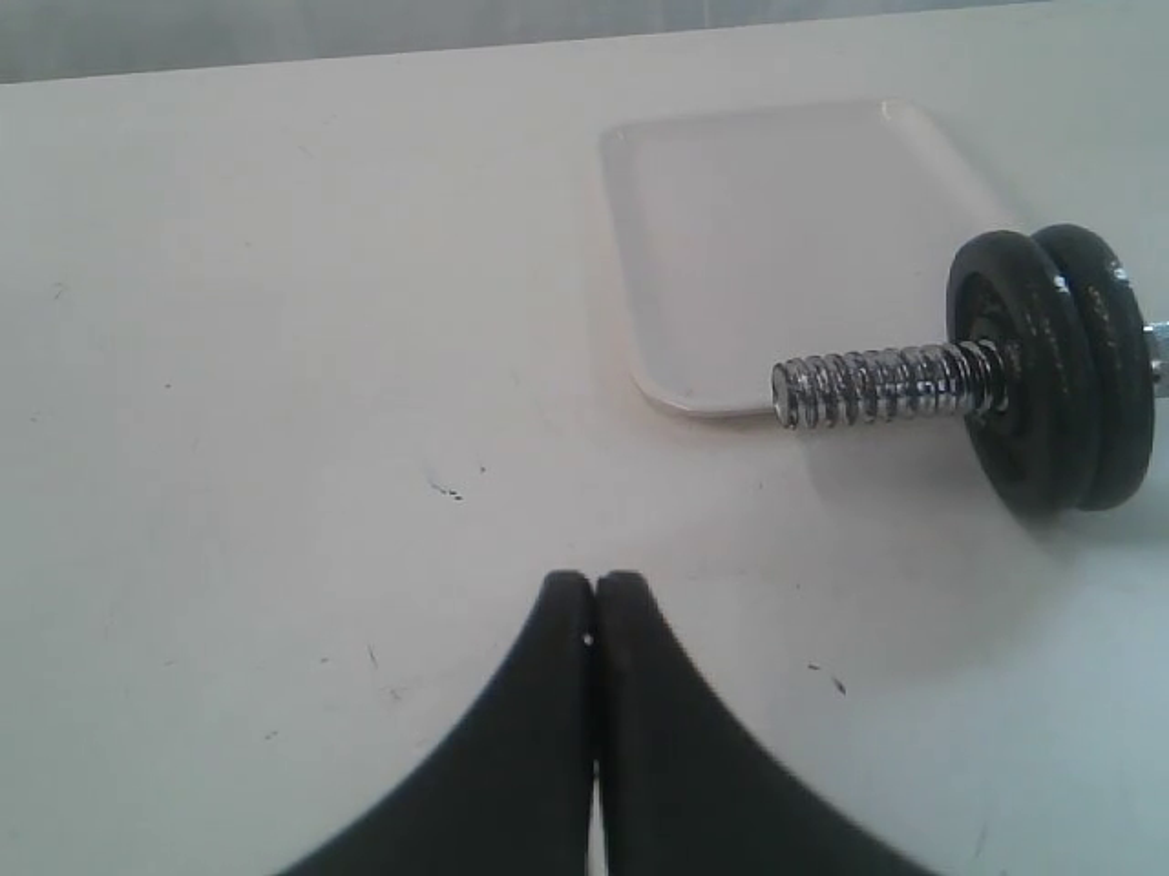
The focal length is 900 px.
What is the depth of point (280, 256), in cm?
45.0
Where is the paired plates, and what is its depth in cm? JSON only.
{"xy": [1060, 364], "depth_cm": 26.1}
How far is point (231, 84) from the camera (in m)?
0.620
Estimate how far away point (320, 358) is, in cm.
38.6
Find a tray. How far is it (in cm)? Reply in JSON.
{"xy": [786, 238], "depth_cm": 44.2}
